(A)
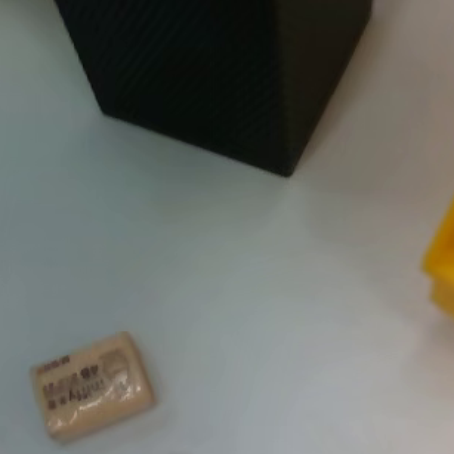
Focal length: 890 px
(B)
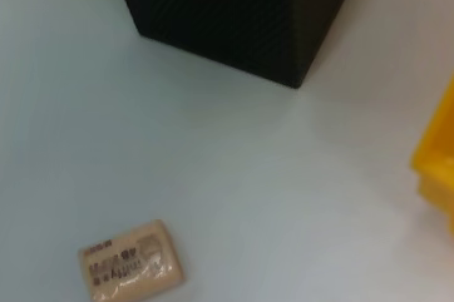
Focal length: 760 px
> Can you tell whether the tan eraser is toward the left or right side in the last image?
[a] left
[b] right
[a]
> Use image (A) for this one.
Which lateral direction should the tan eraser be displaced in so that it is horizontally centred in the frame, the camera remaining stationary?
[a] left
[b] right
[b]
